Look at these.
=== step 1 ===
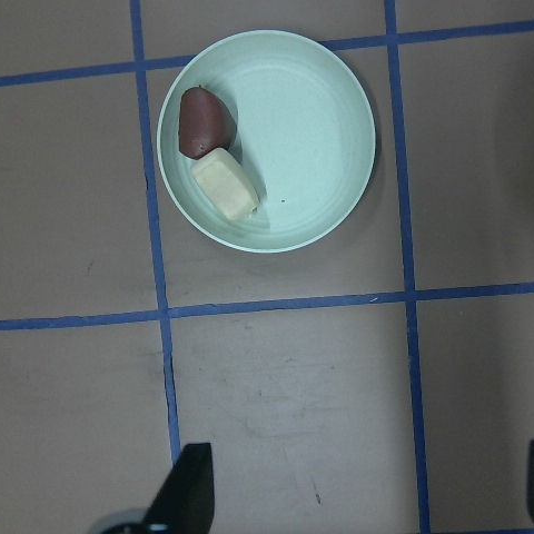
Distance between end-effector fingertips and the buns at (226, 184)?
About 13.2 in
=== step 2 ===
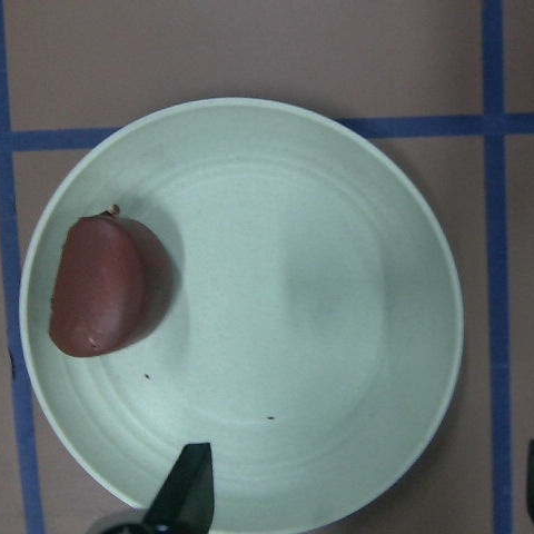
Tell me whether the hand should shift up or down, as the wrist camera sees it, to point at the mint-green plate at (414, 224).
Up
